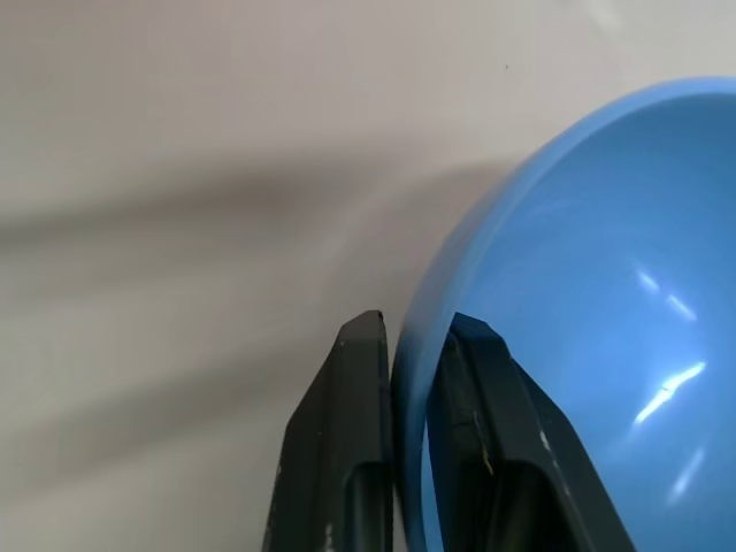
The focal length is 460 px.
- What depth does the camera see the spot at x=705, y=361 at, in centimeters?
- 13.5 centimeters
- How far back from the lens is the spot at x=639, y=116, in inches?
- 3.1 inches
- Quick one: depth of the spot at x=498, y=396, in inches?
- 2.6 inches
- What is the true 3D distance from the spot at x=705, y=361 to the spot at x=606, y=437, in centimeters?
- 3.8 centimeters
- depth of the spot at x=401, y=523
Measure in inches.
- 2.7 inches
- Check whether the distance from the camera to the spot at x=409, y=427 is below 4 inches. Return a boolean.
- true
